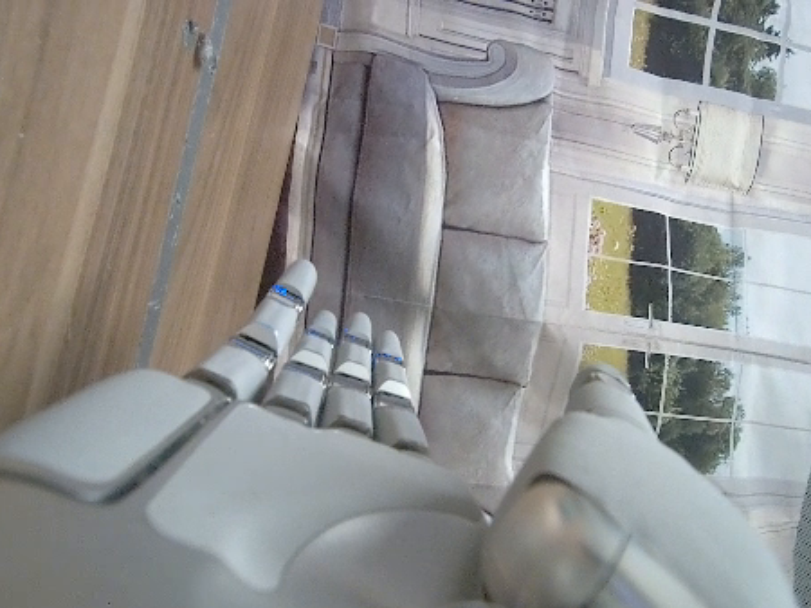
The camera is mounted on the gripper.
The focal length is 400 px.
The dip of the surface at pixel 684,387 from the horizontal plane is 90°.
